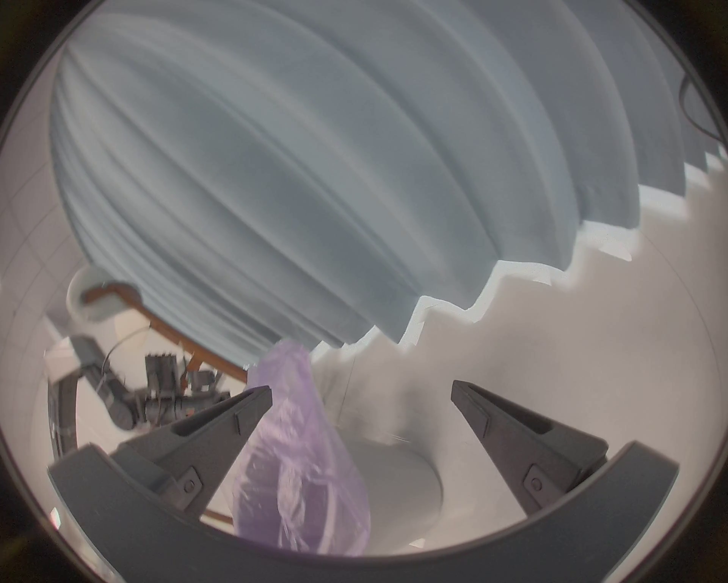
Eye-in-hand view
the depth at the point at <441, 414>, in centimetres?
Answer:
About 31.3 centimetres.
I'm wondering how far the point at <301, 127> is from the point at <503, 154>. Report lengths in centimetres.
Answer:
About 27.8 centimetres.
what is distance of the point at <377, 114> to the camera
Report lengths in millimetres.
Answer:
About 228 millimetres.
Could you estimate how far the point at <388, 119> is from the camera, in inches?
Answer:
About 9.3 inches.
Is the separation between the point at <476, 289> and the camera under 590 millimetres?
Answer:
Yes.
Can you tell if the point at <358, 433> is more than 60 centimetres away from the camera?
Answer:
No.
